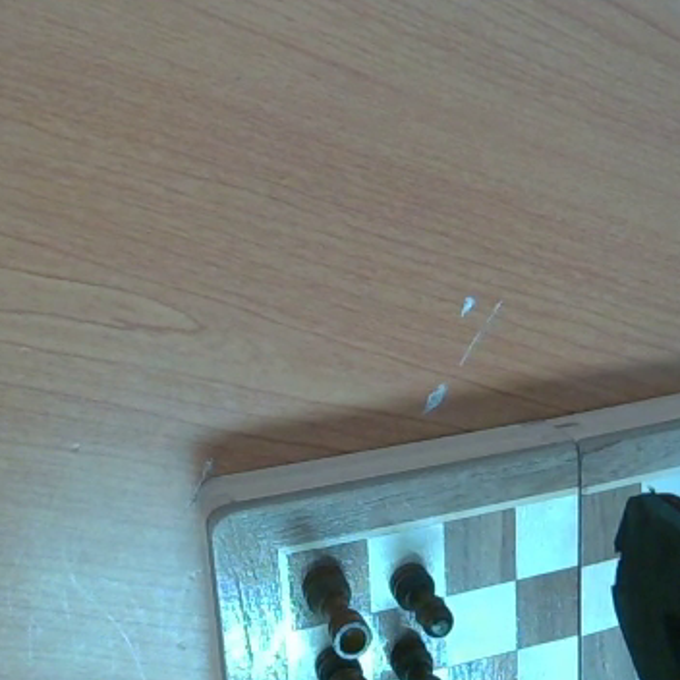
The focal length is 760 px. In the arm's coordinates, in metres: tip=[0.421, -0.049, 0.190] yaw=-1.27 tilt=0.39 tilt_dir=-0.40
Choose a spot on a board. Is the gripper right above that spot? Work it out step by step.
Board: at (509, 514)
Spot straight below the gripper: (138, 302)
Gap right in the picture ≈ 0.133 m
Gap up in the picture ≈ -0.083 m
Picture right, in the arm's axes = (cos(yaw), sin(yaw)) = (cos(-1.27), sin(-1.27)) = (0.296, -0.955)
Picture up, in the arm's axes = (-sin(yaw), cos(yaw)) = (0.955, 0.296)
Move = gap right · picture right + gap up · picture up = 0.133 · (0.296, -0.955) + (-0.083) · (0.955, 0.296) = (-0.040, -0.152) m
New position = tip + move = (0.421, -0.049) + (-0.040, -0.152) = (0.381, -0.201) m
Length of the move = √((-0.040)² + (-0.152)²) = 0.157 m
Lined up (within 0.02 m)? 0.157 ≥ 0.02, so no
